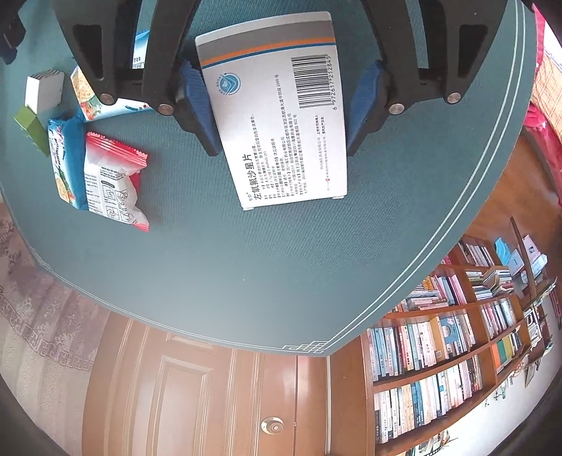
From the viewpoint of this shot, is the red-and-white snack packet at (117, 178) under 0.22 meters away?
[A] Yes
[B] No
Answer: [A] Yes
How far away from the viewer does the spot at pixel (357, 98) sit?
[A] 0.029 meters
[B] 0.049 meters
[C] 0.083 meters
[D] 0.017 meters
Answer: [C] 0.083 meters
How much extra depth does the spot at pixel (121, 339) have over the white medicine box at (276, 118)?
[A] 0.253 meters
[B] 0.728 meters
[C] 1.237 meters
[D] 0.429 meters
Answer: [D] 0.429 meters
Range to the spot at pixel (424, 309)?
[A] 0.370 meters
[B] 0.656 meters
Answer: [B] 0.656 meters
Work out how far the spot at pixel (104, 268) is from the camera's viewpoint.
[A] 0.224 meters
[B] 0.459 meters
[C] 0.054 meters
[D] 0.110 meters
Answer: [A] 0.224 meters
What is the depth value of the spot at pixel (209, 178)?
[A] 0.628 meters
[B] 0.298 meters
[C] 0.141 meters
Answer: [C] 0.141 meters
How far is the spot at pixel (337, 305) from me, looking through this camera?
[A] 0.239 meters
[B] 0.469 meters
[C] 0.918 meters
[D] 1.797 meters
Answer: [A] 0.239 meters
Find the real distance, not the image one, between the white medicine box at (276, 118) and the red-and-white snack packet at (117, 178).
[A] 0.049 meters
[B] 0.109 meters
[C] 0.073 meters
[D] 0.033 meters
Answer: [B] 0.109 meters
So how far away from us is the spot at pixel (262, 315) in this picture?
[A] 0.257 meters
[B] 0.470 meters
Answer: [A] 0.257 meters
